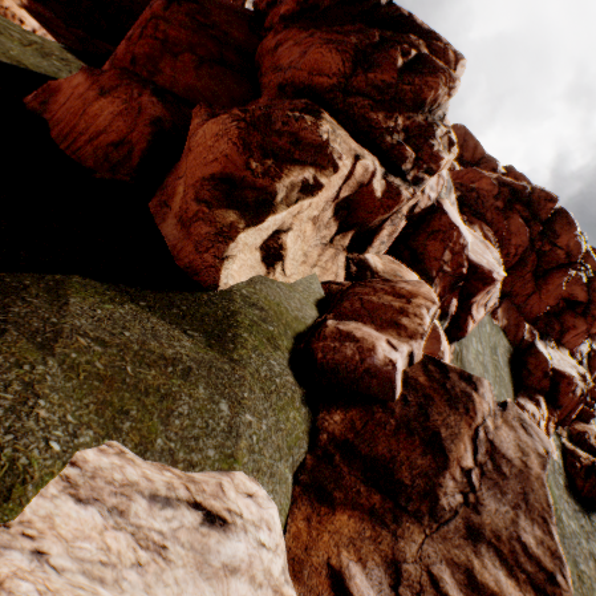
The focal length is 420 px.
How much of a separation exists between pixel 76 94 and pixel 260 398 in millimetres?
10945

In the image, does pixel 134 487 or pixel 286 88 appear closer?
pixel 134 487

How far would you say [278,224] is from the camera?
6734mm

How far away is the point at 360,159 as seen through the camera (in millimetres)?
8000

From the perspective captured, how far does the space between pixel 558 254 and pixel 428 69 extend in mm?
42286

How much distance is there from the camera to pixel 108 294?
4.96 metres

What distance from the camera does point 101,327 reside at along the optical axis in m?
4.15

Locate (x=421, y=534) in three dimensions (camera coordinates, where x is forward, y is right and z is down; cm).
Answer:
(460, 127, 244)

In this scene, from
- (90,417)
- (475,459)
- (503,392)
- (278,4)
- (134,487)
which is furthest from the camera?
(503,392)

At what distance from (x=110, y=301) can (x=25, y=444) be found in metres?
2.14

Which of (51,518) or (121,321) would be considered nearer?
(51,518)

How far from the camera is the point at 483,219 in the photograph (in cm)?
4161

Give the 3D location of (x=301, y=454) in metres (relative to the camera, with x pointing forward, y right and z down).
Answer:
(4.68, 0.03, 1.68)

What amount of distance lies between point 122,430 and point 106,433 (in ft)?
0.41

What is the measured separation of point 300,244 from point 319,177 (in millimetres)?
1273

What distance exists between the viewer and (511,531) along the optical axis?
5.06 metres

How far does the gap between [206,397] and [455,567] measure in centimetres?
305

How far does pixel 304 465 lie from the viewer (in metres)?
4.62

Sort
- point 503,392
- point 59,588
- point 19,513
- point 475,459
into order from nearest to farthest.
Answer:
point 59,588
point 19,513
point 475,459
point 503,392

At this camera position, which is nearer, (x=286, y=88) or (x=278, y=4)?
(x=286, y=88)

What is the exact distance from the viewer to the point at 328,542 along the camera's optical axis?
13.4ft

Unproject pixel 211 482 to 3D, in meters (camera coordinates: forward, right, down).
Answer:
(3.49, -0.71, 1.49)

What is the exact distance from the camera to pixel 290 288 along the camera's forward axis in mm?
7274
